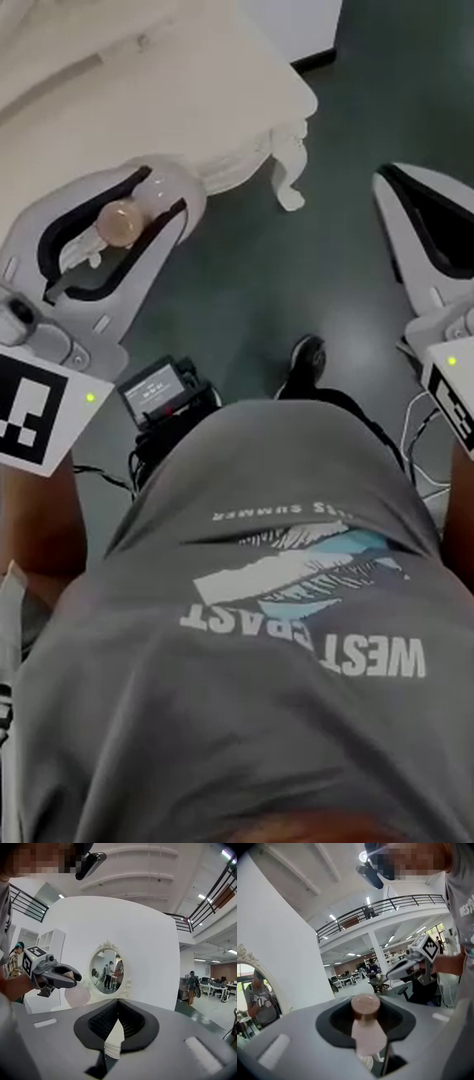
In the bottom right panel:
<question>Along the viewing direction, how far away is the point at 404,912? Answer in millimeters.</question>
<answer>about 1869 mm</answer>
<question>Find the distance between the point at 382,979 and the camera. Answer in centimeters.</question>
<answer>about 173.6 cm</answer>
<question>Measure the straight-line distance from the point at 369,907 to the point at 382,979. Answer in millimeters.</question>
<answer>about 2829 mm</answer>
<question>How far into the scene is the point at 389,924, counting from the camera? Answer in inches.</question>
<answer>about 83.8 in</answer>
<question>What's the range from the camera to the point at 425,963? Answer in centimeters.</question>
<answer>about 13.9 cm</answer>
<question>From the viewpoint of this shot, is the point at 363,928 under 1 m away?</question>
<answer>nope</answer>
